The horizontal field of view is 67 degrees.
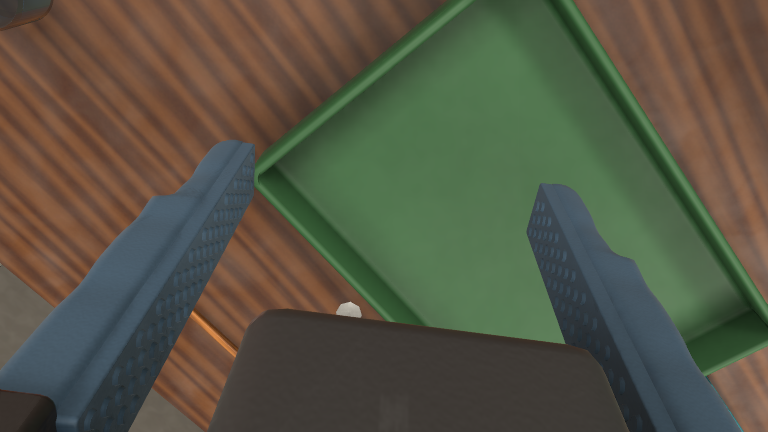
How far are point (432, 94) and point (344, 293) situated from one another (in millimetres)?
222

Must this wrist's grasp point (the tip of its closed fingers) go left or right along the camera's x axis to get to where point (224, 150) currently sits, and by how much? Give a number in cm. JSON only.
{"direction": "left", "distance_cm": 4.6}

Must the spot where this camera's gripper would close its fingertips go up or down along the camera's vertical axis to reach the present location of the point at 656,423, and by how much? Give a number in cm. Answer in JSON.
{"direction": "down", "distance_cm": 4.0}

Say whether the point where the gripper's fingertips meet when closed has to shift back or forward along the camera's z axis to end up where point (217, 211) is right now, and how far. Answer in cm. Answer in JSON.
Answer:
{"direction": "back", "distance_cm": 3.8}

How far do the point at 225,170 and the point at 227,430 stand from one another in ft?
0.373

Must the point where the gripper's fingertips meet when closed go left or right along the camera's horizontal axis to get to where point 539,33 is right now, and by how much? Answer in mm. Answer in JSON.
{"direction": "right", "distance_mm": 120}

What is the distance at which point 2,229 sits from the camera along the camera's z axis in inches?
22.39

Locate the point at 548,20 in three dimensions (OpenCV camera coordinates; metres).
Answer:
(0.129, -0.153, 0.454)

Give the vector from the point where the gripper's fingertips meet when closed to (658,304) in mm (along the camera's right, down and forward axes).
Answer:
(52, 26, -52)

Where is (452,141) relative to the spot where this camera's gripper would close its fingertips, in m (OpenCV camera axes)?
(0.056, -0.057, 0.333)

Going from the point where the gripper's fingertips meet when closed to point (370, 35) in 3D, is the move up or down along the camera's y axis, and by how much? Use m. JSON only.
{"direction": "up", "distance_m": 0.138}

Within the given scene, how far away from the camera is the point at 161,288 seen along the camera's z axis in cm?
10.2

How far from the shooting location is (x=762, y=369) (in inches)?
23.98

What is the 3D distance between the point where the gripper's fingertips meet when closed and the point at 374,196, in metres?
0.361

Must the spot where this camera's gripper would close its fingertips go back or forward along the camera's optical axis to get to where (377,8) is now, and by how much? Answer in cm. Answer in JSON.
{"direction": "forward", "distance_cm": 29.2}

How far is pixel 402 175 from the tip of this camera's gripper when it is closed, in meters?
0.351

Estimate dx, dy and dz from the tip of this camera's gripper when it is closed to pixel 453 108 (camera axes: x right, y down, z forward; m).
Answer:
(0.055, -0.083, 0.320)

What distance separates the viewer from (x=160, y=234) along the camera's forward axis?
4.51 inches

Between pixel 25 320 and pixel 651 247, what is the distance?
5.271ft

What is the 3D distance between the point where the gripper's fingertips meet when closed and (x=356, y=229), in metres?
0.379
